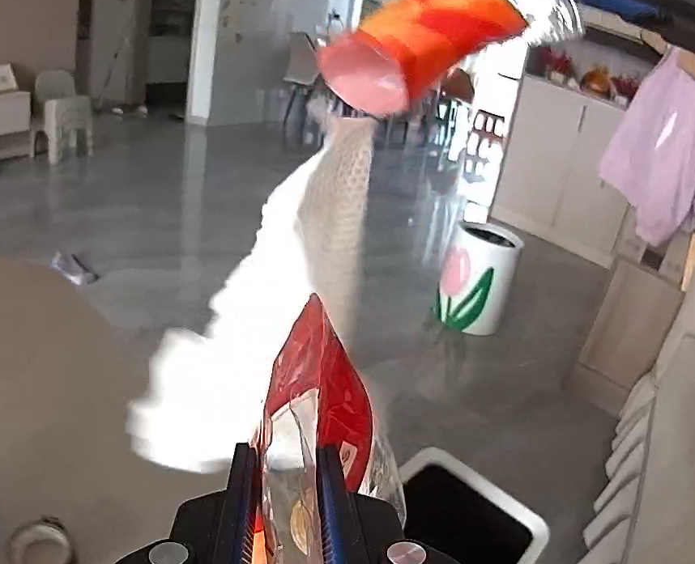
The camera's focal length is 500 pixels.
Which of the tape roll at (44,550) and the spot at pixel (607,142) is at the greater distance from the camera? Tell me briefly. The spot at pixel (607,142) is more distant.
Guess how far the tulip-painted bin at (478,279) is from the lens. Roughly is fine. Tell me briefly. 1.4 m.
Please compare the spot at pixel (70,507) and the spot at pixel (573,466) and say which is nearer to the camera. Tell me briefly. The spot at pixel (70,507), I think.
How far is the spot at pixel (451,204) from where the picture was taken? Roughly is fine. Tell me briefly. It's about 3.0 m away.
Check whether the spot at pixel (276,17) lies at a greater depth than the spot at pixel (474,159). No
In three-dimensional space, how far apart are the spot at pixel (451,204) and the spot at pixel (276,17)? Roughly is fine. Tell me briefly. It's about 2.3 m.
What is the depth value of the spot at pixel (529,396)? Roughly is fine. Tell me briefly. 1.3 m, roughly.
